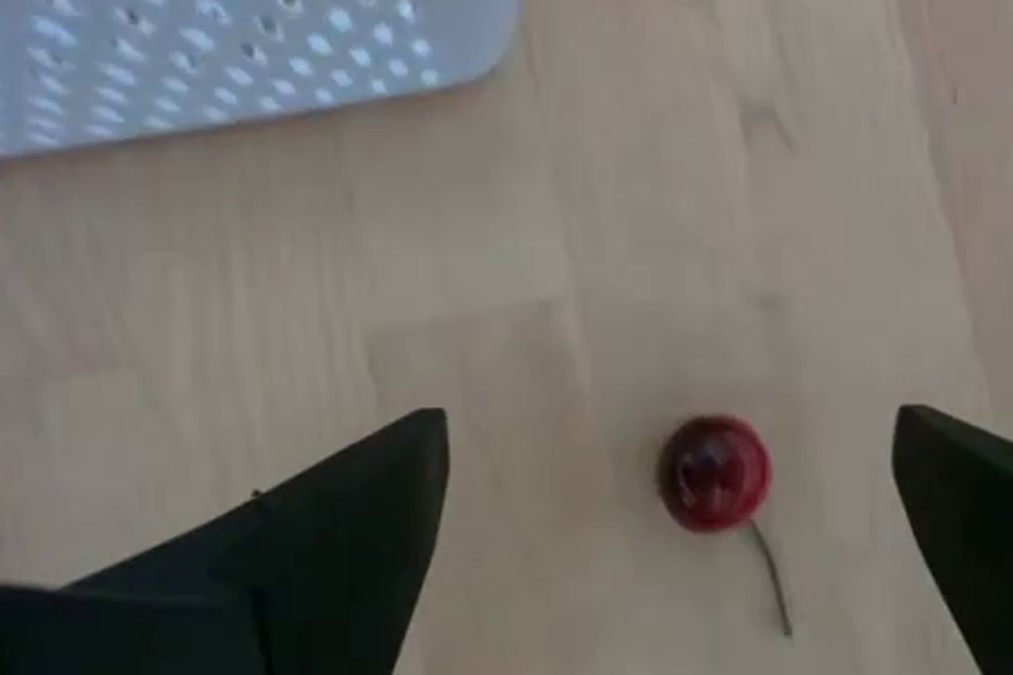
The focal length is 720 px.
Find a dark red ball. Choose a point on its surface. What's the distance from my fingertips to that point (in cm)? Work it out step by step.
Where the fingertips would meet: at (670, 435), depth ≈ 10.9 cm
Dark red ball: at (713, 473), depth ≈ 14.4 cm
Forward = object depth − fingertip depth = 14.4 − 10.9 = 3.5 cm
Right of the fingertips ≈ 1.2 cm
Down from the fingertips ≈ 1.4 cm
Straight-line distance = √(forward² + right² + down²) = √(3.5² + 1.2² + 1.4²) = 4.0 cm
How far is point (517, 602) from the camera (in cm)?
15.3
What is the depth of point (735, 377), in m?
0.164
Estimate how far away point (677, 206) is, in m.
0.166
